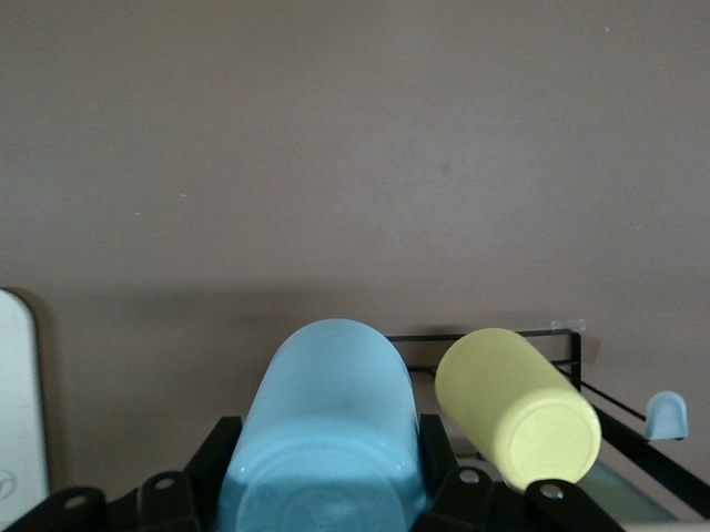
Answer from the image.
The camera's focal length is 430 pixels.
A gripper closing on the yellow cup at (515,406) needs an opening of about sixty-one millimetres.
Tip to tip, the yellow cup at (515,406) measures about one hundred four millimetres.
Seen from the camera, of the light blue cup at (327,427) and the yellow cup at (515,406) the further one is the yellow cup.
